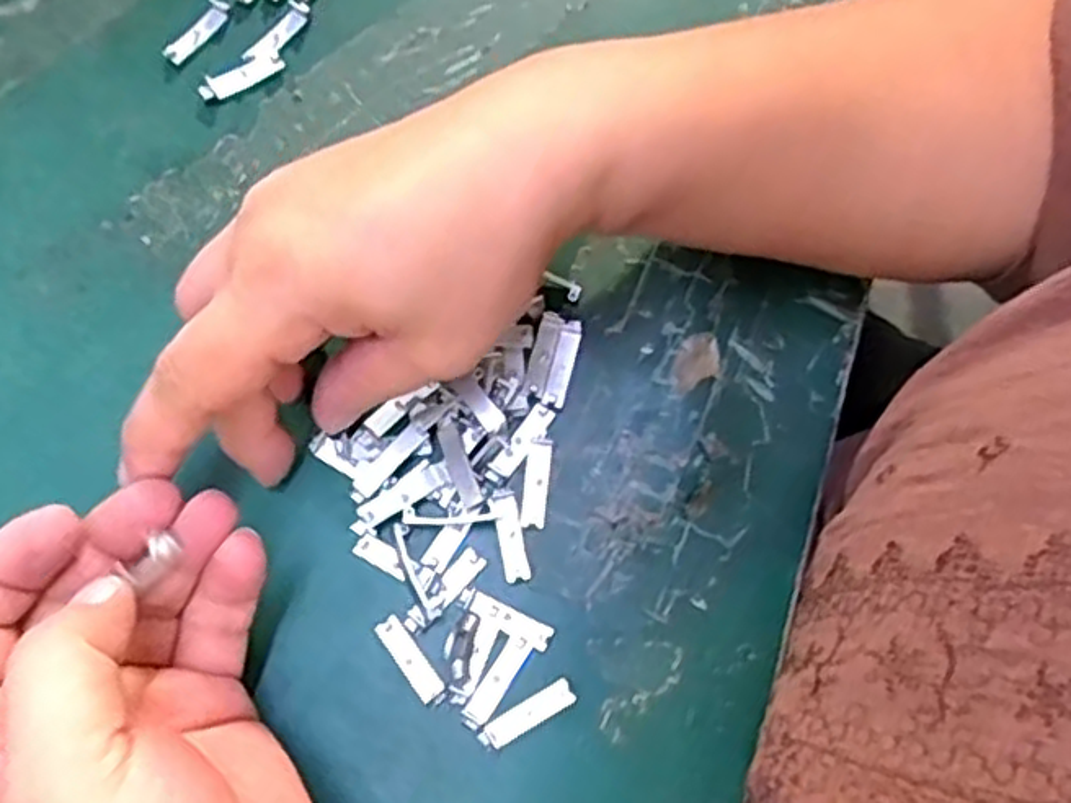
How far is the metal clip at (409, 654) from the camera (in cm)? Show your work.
Opposite edges: (383, 621), (437, 700)
Actual size ~ 2.8 cm
Size in the image = sqrt((437 - 383)**2 + (700 - 621)**2) = 96 px
Focal length ~ 940 px
Depth = focal length * actual size / size in the image = 940 * 2.8 / 96 = 27.4 cm
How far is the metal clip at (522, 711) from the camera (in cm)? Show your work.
Opposite edges: (481, 742), (571, 687)
Actual size ~ 3.0 cm
Size in the image = sqrt((571 - 481)**2 + (742 - 687)**2) = 105 px
Depth = focal length * actual size / size in the image = 940 * 3.0 / 105 = 26.9 cm
